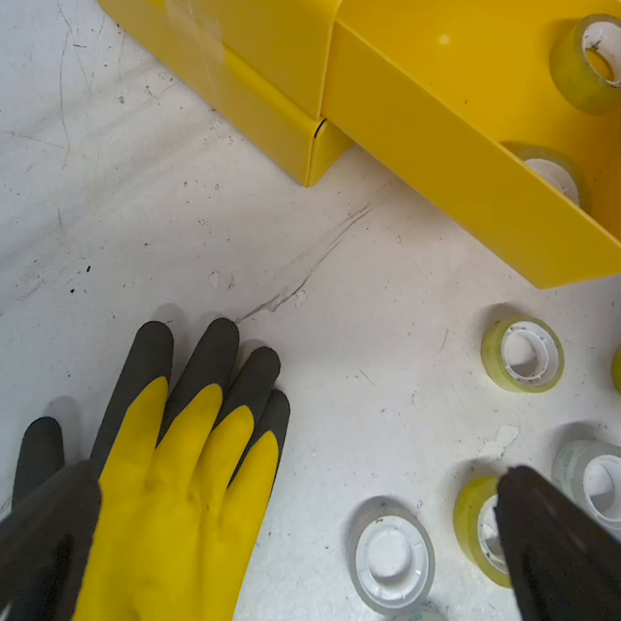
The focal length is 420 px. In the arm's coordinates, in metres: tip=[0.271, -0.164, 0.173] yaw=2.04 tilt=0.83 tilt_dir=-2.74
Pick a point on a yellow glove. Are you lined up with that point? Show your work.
Yellow glove: pixel (182, 498)
Spot straight below the gripper: (285, 448)
Offset right in the picture: about -0.052 m
Offset up in the picture: about -0.021 m
Picture right, in the arm's axes = (cos(yaw), sin(yaw)) = (cos(2.04), sin(2.04)) = (-0.452, 0.892)
Picture up, in the arm's axes = (-sin(yaw), cos(yaw)) = (-0.892, -0.452)
Move = offset right * picture right + offset up * picture up = -0.052 * (-0.452, 0.892) + (-0.021) * (-0.892, -0.452) = (0.042, -0.037) m
Target = tip + move = (0.271, -0.164) + (0.042, -0.037) = (0.313, -0.201) m
Length of the move = sqrt(0.042^2 + (-0.037)^2) = 0.056 m
Lined up (within 0.02 m)? 0.056 >= 0.02, so no
